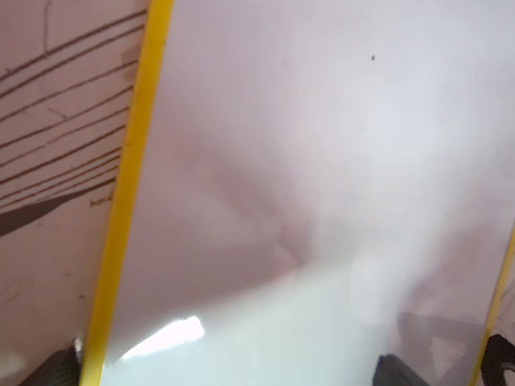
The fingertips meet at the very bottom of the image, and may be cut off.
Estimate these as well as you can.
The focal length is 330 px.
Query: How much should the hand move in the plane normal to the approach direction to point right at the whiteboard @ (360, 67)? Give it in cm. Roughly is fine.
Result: It's 5 centimetres to the right and 7 centimetres up in the gripper's frame.
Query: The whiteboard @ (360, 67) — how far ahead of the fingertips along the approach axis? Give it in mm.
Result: 58 millimetres along the approach axis.
